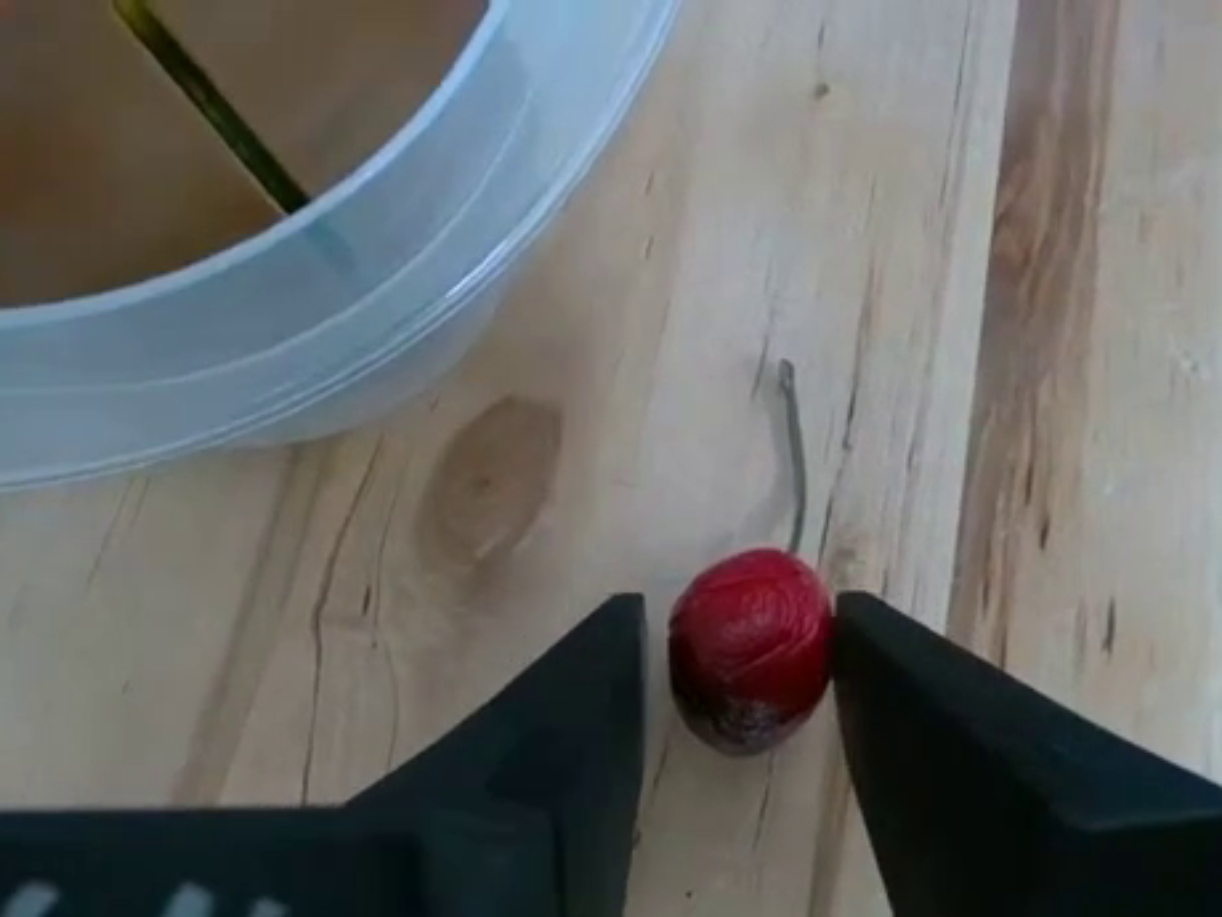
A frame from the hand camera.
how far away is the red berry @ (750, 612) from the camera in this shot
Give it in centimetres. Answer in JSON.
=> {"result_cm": 9.8}
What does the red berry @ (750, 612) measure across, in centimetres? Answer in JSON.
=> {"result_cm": 1.8}
